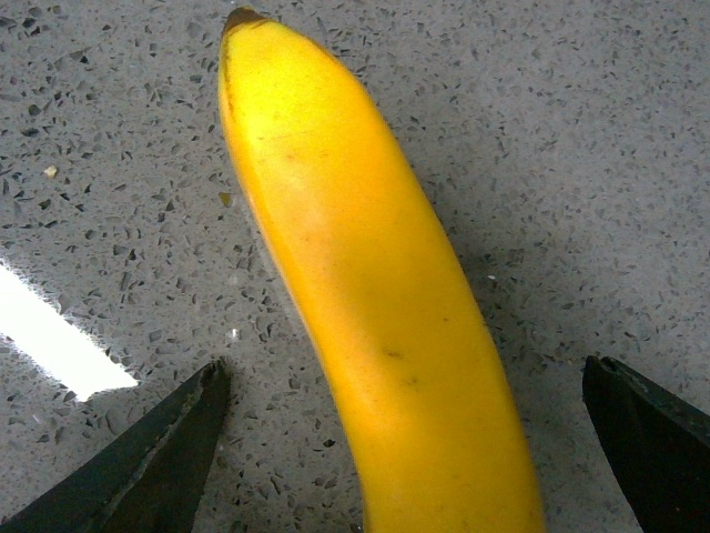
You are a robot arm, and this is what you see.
distance from the banana @ (x=366, y=300) to the spot at (x=520, y=400)?
Options: 6.8 centimetres | 17.6 centimetres | 10.9 centimetres | 4.2 centimetres
Answer:
6.8 centimetres
Given the spot at (x=75, y=391) and the banana @ (x=366, y=300), return the one farther from the camera.
Options: the banana @ (x=366, y=300) | the spot at (x=75, y=391)
Answer:
the spot at (x=75, y=391)
Is the distance from the camera to the spot at (x=520, y=400) smaller than the distance from the camera to the spot at (x=331, y=149)?
Options: No | Yes
Answer:
No
Camera-to-spot at (x=302, y=430) range?
Options: 5.4 centimetres | 10.8 centimetres | 2.7 centimetres
Answer:
10.8 centimetres
Please give distance of the spot at (x=311, y=292) from the spot at (x=363, y=454).
Options: 6.1 centimetres | 3.1 centimetres
Answer:
3.1 centimetres
Between the spot at (x=75, y=391) and the spot at (x=331, y=149), how far is it?
Options: 11.8 centimetres | 7.9 centimetres
Answer:
7.9 centimetres
Work out how far the spot at (x=311, y=292) is from the camera's viewpoint.
Options: 8.1 centimetres | 17.4 centimetres
Answer:
8.1 centimetres
